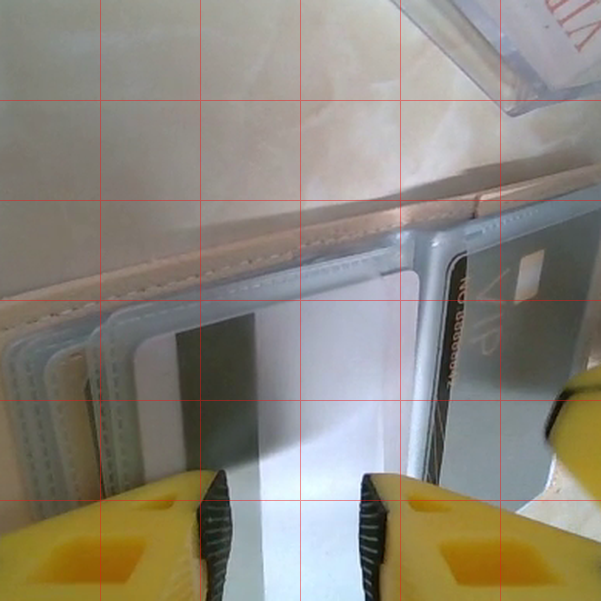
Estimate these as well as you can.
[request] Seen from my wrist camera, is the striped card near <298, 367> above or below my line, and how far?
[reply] Up: 1.4 cm.
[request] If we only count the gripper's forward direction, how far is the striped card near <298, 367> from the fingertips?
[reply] Approximately 1.6 cm.
